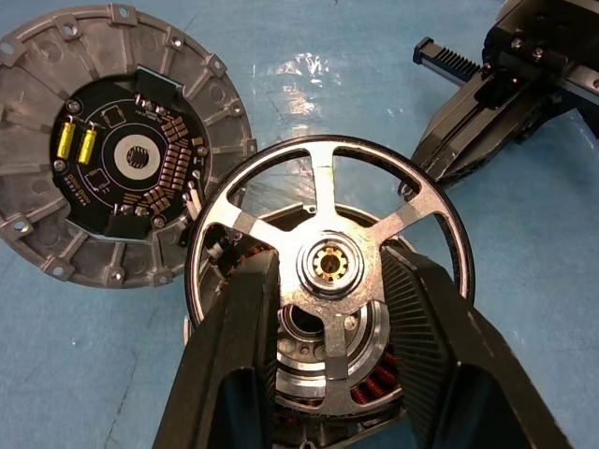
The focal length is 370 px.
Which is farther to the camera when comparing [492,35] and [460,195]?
[460,195]

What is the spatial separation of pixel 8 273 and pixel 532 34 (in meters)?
0.278

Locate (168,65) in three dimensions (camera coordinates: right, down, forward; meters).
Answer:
(-0.045, -0.056, 0.123)

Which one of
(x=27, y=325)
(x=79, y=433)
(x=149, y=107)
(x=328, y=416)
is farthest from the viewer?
(x=27, y=325)

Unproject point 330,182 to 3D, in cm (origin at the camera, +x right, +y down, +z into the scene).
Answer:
(1.0, -1.5, 11.5)

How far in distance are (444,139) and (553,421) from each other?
0.131 m

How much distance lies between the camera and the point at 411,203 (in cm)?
11.0

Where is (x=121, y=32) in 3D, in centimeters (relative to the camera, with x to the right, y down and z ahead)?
(-5.7, -6.3, 11.4)

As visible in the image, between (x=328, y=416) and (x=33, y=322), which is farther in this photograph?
(x=33, y=322)

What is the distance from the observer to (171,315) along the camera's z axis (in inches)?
6.78

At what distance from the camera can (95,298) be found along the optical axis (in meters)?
0.180

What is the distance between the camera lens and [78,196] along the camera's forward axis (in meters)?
0.117

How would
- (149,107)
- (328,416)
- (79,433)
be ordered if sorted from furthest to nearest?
1. (79,433)
2. (149,107)
3. (328,416)

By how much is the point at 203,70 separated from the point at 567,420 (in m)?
0.191

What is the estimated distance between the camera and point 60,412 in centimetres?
15.6

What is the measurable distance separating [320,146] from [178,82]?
55 mm

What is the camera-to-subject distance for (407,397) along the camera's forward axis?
0.262 ft

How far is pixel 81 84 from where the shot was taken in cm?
11.1

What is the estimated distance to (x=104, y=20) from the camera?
0.111 metres

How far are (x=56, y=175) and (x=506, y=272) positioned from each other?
0.614 ft

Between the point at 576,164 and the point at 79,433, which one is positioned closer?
the point at 79,433

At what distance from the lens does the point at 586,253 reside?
0.176m

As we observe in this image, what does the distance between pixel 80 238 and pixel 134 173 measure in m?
0.028
